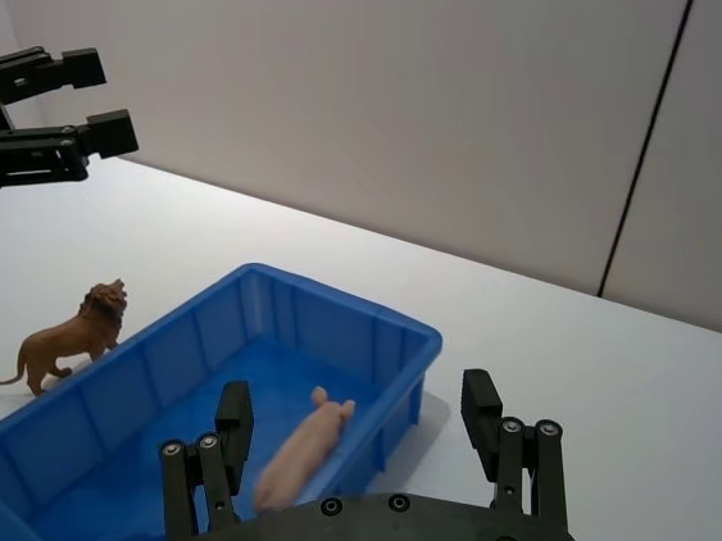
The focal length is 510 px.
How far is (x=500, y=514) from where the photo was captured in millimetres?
103

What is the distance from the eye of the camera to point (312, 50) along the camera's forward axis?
55.0cm

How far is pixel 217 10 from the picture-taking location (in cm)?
58.4

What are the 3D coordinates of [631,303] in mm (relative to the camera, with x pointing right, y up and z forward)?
(262, -32, 498)

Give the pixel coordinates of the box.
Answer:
(345, 303)

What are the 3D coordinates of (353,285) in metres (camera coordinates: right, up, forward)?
(-0.008, -0.015, 0.520)

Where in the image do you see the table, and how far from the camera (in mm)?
(550, 380), 410 mm

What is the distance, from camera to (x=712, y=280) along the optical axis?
0.450m

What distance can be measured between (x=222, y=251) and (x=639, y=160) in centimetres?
42.4

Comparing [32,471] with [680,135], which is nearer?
[32,471]

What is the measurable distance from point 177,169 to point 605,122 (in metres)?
0.585

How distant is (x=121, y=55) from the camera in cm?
70.5

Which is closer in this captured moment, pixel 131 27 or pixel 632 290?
pixel 632 290

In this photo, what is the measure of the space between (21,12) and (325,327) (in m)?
0.796

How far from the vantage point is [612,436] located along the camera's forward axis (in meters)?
0.364

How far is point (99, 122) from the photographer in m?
0.221

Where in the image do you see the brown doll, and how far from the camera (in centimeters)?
(68, 337), 38.0 centimeters

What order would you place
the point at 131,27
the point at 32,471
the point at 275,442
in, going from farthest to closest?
the point at 131,27, the point at 275,442, the point at 32,471

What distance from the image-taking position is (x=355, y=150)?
0.583 meters

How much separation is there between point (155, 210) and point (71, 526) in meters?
0.435
